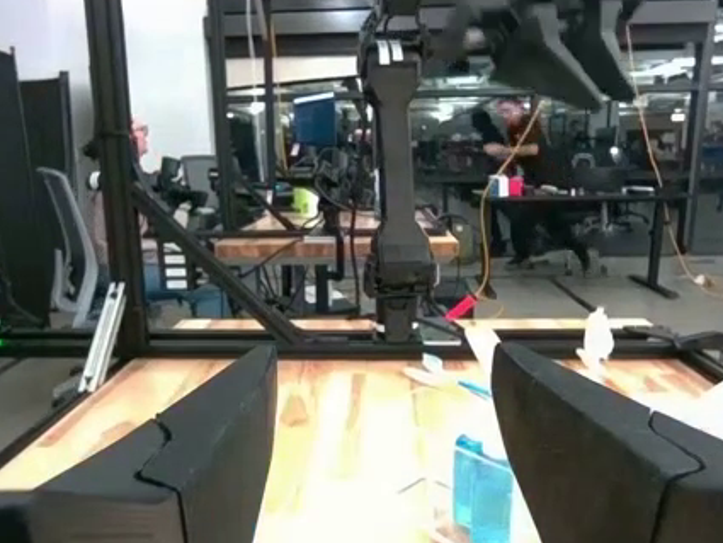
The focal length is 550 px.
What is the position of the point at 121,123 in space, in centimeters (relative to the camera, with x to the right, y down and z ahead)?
(-29.8, -18.4, 67.9)

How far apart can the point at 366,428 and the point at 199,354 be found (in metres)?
0.298

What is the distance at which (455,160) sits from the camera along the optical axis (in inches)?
160.78

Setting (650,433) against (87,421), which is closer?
(650,433)

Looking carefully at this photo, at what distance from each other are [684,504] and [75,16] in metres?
4.079

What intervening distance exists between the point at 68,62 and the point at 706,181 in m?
4.543

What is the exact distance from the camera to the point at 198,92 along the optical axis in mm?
3452

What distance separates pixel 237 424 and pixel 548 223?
444.2 cm

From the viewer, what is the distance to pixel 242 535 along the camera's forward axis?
8.1 centimetres

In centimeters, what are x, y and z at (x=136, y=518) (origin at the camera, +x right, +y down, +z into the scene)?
(-2.0, 2.2, 4.9)

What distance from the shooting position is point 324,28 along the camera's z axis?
362.6cm

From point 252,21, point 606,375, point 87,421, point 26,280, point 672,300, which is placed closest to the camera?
point 87,421

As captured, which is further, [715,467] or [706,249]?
[706,249]

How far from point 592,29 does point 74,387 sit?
0.659 meters

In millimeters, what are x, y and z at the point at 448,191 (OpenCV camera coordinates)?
(634, -588, 4122)

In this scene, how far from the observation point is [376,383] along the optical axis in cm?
66.0

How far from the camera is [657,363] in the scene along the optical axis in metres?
0.712

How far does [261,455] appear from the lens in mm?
90

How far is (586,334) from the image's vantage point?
0.741 metres

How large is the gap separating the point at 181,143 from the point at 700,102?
369.7 centimetres

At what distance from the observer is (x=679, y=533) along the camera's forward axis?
0.062 m

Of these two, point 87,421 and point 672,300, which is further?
point 672,300

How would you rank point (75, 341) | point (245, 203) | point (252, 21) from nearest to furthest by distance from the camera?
point (75, 341) < point (245, 203) < point (252, 21)
